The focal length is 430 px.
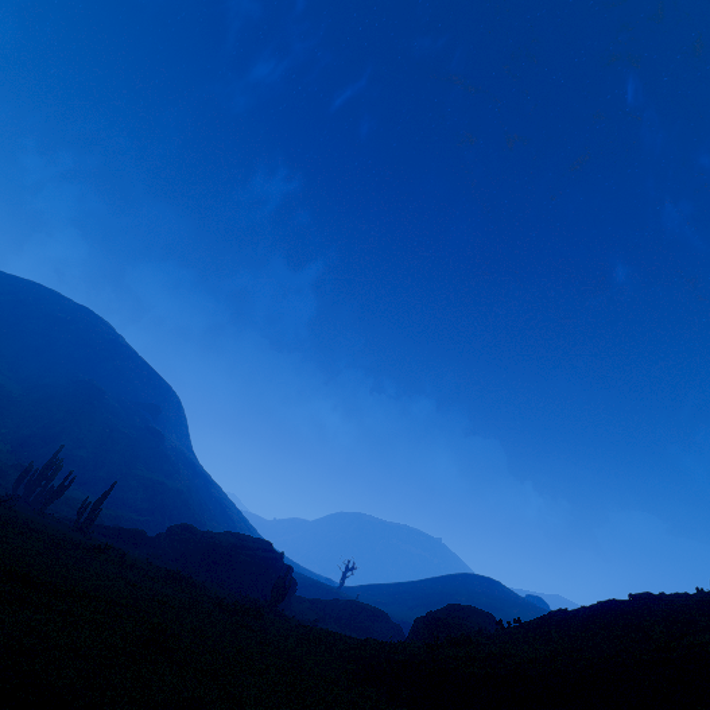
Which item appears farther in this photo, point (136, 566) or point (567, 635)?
point (136, 566)

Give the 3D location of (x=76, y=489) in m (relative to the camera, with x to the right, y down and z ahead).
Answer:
(-40.42, 19.57, 66.98)

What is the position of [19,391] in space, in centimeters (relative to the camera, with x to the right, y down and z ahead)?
(-5846, 621, 8057)

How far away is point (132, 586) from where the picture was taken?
1366cm

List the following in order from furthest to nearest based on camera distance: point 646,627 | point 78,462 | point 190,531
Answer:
point 78,462 → point 190,531 → point 646,627

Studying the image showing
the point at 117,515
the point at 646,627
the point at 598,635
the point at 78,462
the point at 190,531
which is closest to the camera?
the point at 646,627

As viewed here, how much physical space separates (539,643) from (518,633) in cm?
159

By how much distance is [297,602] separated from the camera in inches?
1988

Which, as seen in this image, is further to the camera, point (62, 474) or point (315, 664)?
point (62, 474)

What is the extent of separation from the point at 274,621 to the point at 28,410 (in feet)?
254

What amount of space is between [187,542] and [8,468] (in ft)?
89.5

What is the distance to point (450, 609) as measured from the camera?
28721 mm

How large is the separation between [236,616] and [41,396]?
274 ft

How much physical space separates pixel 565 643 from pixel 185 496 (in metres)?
81.2

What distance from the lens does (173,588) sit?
62.1ft

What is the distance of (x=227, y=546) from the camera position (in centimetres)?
4190

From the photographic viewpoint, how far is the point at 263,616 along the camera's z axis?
62.9ft

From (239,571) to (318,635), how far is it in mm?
29630

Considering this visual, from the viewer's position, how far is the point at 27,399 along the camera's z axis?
79313 millimetres

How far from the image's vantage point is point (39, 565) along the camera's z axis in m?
10.9

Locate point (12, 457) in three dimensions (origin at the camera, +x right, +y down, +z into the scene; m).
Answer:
(-47.67, 14.23, 64.80)

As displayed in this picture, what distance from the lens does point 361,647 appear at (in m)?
13.4

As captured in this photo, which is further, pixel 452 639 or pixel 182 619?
pixel 452 639
